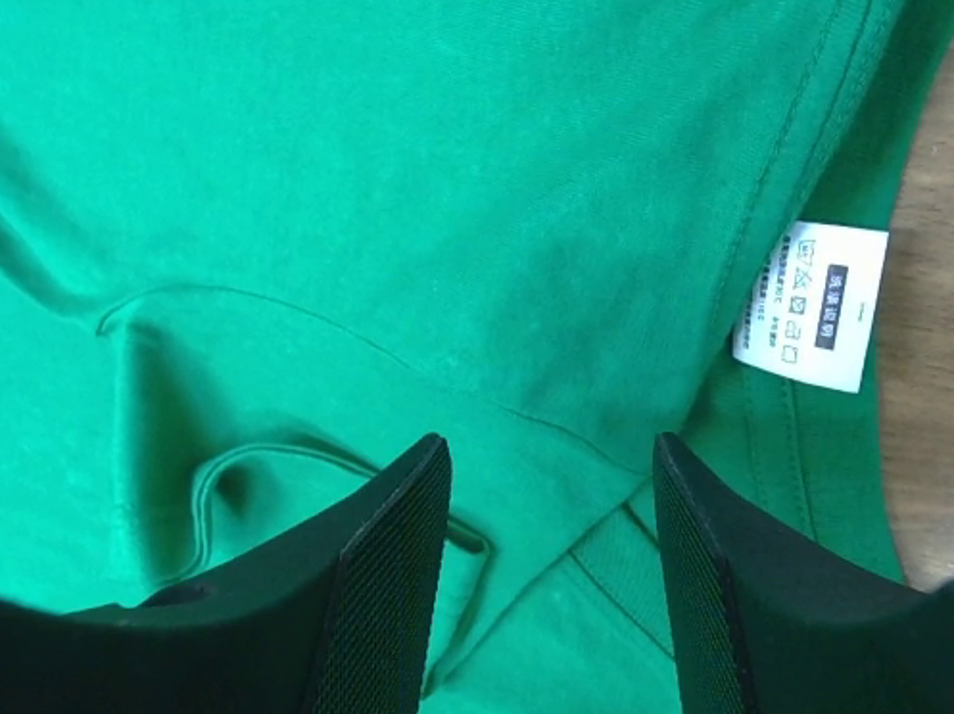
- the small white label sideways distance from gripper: right: 2.0 inches
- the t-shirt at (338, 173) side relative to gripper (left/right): left
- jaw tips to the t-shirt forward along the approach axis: 3.2 inches
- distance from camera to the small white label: 5.7 inches
